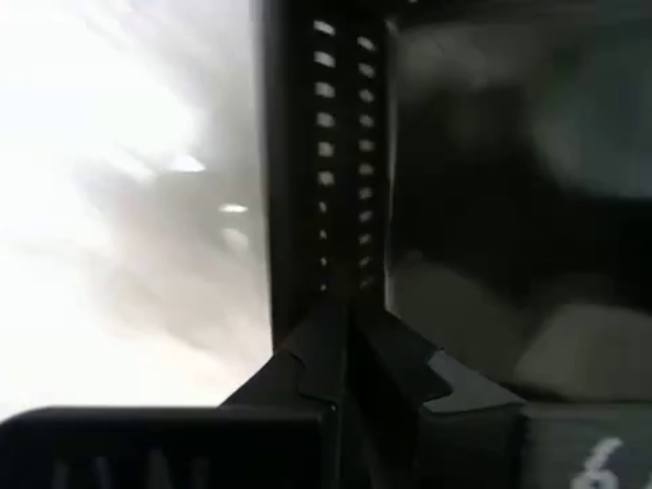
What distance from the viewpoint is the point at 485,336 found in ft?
0.547

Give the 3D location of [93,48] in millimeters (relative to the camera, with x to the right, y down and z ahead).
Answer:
(-72, -61, 132)

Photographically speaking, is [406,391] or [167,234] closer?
[406,391]

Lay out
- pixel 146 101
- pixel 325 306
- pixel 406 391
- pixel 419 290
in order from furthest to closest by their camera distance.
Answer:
pixel 419 290 > pixel 146 101 > pixel 325 306 > pixel 406 391

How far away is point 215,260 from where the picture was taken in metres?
0.149

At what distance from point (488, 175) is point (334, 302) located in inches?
3.40

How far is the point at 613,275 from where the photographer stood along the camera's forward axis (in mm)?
162

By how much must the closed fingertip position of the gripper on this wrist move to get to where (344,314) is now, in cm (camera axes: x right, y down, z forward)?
(-0.3, -0.4, -1.7)

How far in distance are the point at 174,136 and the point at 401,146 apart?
7.7cm

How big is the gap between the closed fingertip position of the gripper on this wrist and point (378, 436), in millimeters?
35

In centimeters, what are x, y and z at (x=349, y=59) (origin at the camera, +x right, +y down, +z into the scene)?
(0.7, -5.5, 13.2)

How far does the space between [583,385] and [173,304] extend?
0.157 m

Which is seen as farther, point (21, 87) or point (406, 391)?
point (21, 87)

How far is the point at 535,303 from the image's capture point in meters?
0.165

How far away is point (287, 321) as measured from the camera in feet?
0.393

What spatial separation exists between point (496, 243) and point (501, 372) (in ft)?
0.166

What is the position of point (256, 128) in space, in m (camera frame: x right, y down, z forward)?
(-0.023, -0.037, 0.140)

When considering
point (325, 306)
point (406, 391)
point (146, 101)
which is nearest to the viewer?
point (406, 391)

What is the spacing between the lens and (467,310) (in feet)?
0.539

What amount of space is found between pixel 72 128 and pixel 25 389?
3.74 inches

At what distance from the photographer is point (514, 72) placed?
0.146 meters

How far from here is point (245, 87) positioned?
13.8 cm

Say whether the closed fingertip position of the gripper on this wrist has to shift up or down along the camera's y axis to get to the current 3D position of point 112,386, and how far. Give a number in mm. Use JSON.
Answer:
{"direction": "down", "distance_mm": 33}

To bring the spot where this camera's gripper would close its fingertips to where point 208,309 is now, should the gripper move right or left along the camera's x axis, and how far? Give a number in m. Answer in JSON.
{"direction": "left", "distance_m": 0.048}

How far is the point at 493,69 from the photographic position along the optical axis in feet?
0.480

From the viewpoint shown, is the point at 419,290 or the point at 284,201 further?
the point at 419,290

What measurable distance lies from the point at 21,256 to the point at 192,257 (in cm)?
5.8
